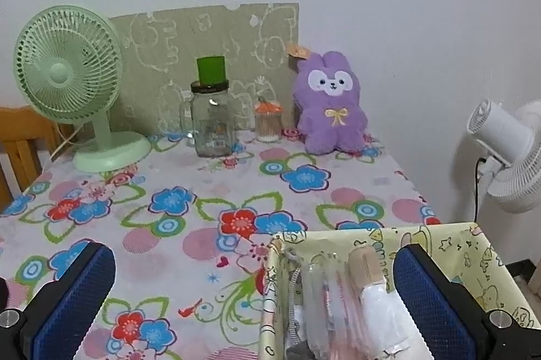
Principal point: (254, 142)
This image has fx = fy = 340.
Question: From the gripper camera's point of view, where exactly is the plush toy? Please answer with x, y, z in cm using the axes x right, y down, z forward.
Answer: 15.0, -5.2, 61.8

